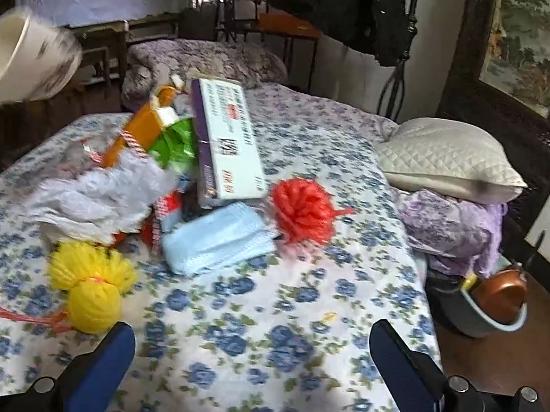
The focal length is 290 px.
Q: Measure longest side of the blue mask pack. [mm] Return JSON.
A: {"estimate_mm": 65}
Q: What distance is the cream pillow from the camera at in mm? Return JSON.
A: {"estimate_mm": 460}
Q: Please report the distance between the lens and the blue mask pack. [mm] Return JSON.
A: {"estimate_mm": 173}
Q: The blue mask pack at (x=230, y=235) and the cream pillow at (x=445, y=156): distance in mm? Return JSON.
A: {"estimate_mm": 509}
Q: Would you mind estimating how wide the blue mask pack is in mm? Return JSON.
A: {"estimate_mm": 36}
